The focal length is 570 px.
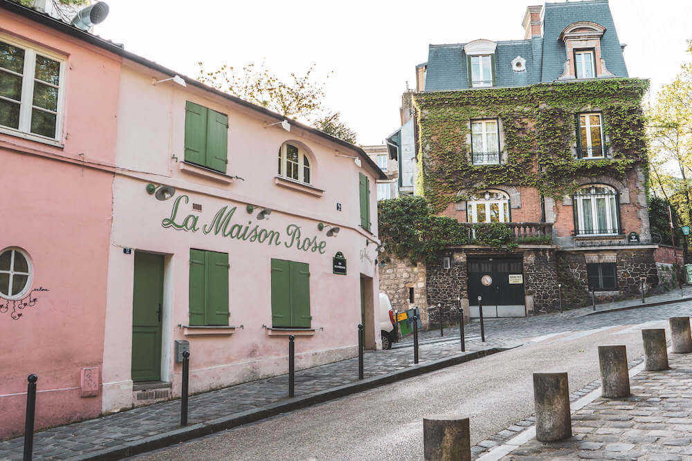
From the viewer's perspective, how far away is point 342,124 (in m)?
26.1

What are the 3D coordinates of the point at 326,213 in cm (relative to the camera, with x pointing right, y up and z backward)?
(-49, 43, -1417)

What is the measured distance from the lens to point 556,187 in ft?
88.1

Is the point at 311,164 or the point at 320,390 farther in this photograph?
the point at 311,164

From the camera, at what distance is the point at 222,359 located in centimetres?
1071

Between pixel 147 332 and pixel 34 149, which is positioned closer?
pixel 34 149

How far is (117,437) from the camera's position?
23.2ft

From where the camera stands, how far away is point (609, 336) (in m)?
14.2

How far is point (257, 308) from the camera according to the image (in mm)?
11719

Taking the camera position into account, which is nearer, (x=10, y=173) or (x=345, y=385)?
(x=10, y=173)

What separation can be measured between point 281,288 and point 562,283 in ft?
55.9

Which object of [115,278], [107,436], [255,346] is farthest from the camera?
[255,346]

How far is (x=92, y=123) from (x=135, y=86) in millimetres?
1189

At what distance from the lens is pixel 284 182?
1274 centimetres

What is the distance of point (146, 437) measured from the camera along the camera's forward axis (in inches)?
277

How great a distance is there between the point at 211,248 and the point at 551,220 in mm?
19779

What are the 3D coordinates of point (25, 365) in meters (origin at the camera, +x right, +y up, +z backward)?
(-4.32, -1.82, -7.74)

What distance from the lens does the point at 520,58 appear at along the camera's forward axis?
1138 inches

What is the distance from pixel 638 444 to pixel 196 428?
5.10m

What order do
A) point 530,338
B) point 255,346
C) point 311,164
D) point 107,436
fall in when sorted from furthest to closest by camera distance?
point 530,338
point 311,164
point 255,346
point 107,436

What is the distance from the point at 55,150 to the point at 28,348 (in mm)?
2882

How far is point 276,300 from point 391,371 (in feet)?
9.34

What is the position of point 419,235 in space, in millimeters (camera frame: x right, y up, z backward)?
(3222, -212, -25078)
